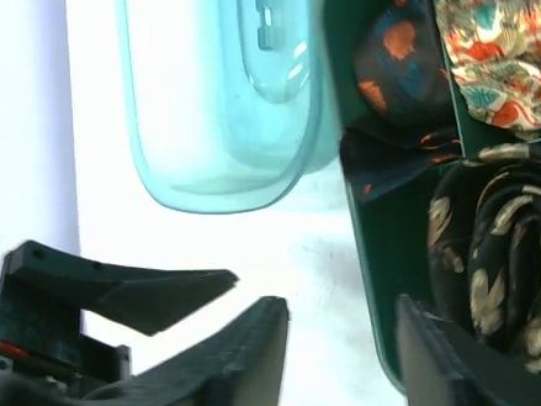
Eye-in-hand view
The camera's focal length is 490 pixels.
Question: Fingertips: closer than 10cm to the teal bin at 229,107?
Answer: nope

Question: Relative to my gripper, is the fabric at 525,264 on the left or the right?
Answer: right

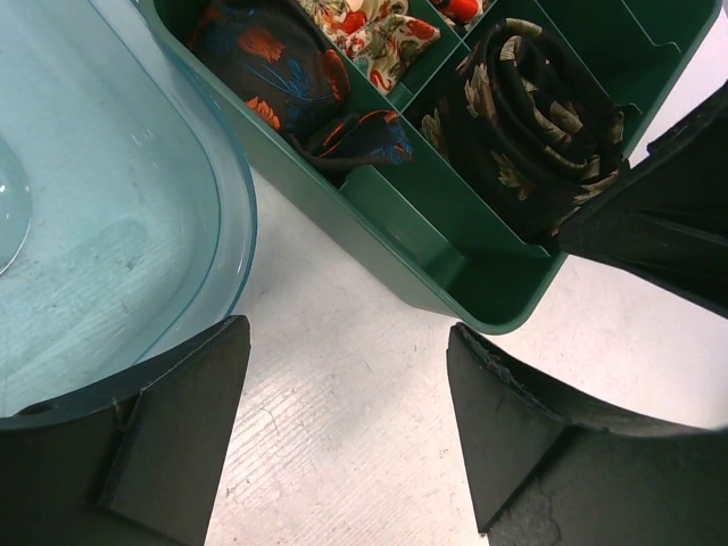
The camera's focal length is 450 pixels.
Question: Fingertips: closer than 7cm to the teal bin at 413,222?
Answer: nope

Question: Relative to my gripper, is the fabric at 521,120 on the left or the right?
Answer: right

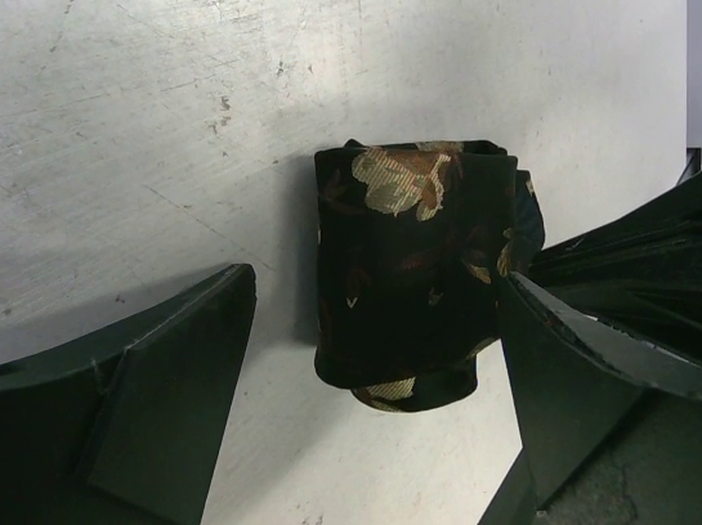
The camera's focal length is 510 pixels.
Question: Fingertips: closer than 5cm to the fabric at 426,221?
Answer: yep

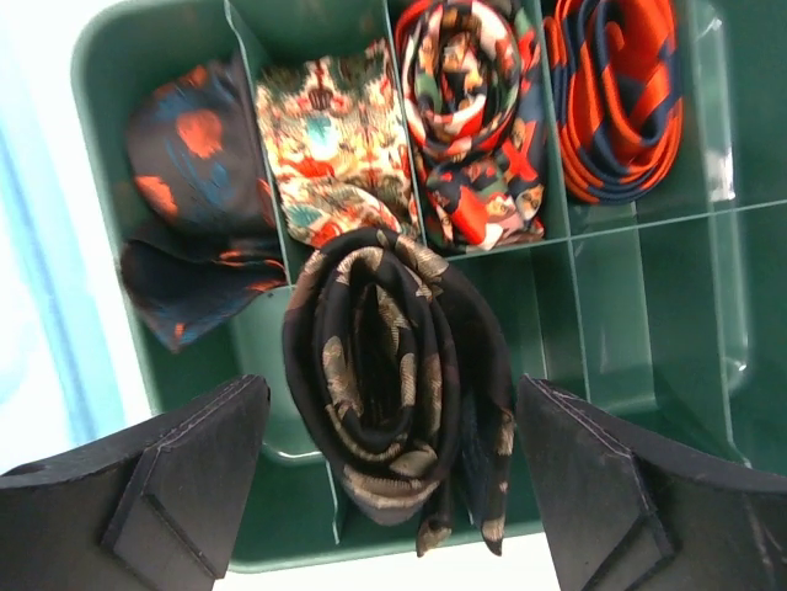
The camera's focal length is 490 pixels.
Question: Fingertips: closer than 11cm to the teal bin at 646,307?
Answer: nope

